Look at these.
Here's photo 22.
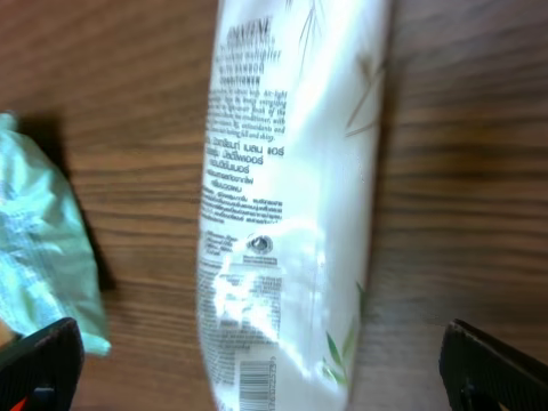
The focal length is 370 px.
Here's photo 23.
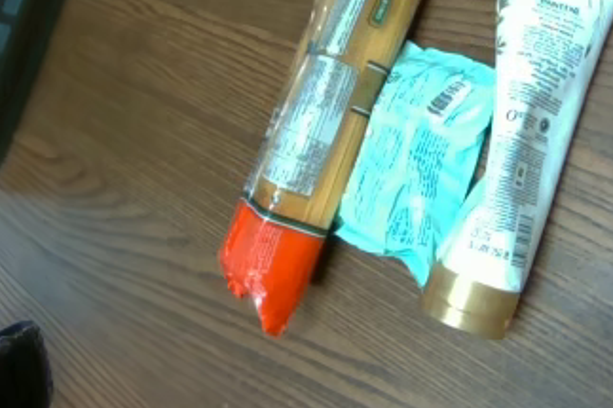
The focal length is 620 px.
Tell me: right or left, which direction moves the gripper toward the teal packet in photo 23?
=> right
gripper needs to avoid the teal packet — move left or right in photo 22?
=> right
